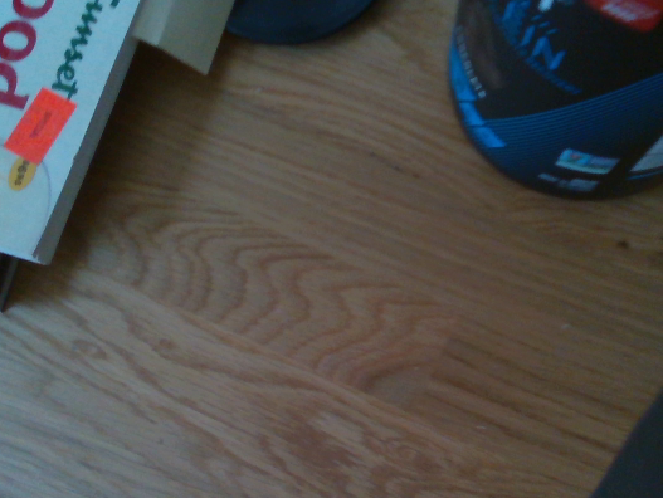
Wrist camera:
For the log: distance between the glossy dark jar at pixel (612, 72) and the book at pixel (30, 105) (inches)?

A straight line from the glossy dark jar at pixel (612, 72) to the book at pixel (30, 105) would be 9.1 in long.

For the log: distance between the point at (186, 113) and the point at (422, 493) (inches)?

A straight line from the point at (186, 113) to the point at (422, 493) would be 8.1 in long.

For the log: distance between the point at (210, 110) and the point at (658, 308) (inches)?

A straight line from the point at (210, 110) to the point at (658, 308) would be 8.9 in long.

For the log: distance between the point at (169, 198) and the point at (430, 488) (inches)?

A straight line from the point at (169, 198) to the point at (430, 488) would be 7.0 in long.

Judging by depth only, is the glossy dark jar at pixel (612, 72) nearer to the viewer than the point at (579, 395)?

yep

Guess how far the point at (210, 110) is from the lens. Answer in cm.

In this image, the depth of the point at (210, 110) is roughly 36.9 cm.

